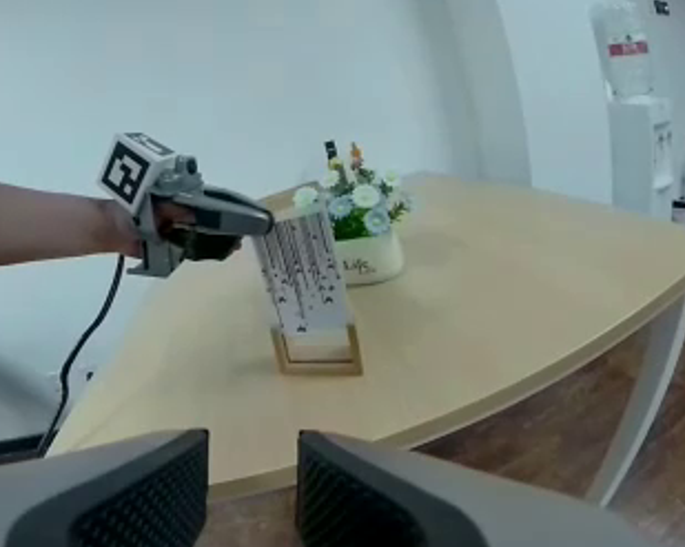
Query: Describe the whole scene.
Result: A hand-held gripper with a black-and-white square marker on it reaches in from the left over a light wooden table, at the top of a printed white sheet in a wooden-based stand. A white pot of flowers sits behind the sheet, and a water dispenser stands by the wall on the right. The dark jaws of another gripper show at the bottom of the view.
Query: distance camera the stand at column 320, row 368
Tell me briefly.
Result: Estimated at 366 millimetres.
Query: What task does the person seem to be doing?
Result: Putting a printed sheet into a stand, or taking it out
